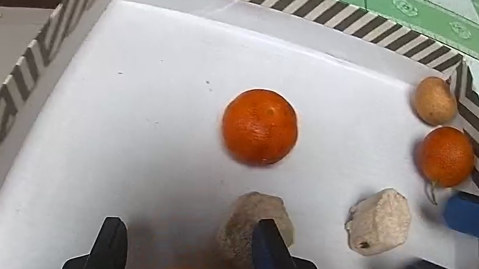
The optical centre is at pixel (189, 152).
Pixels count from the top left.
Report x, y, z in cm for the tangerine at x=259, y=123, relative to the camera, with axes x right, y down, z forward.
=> (2.8, -0.8, 14.2)
